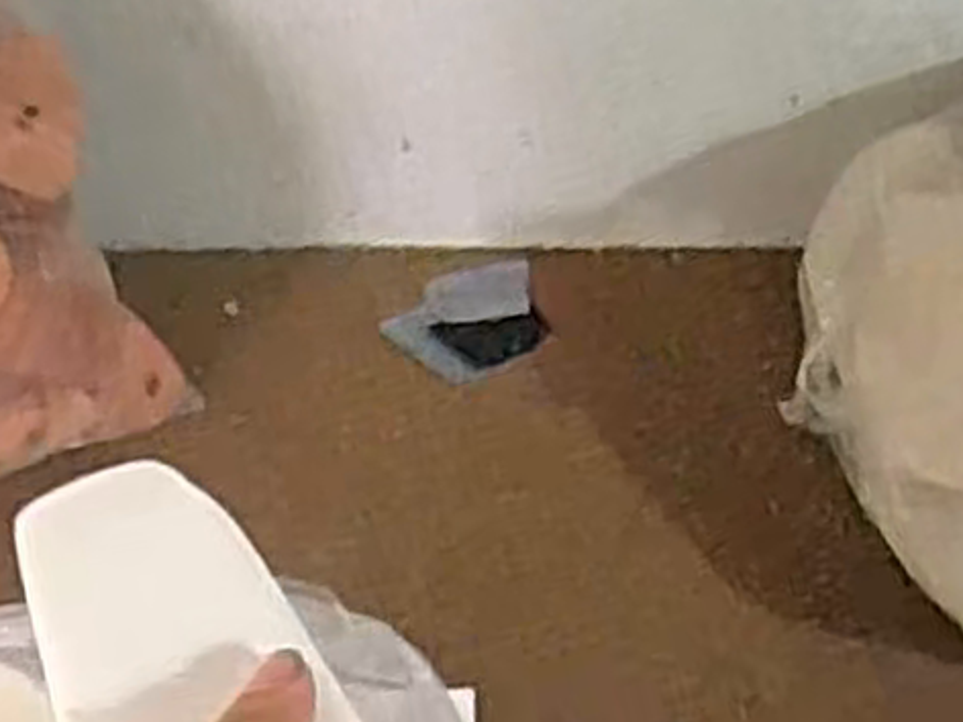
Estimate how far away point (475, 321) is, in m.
0.94
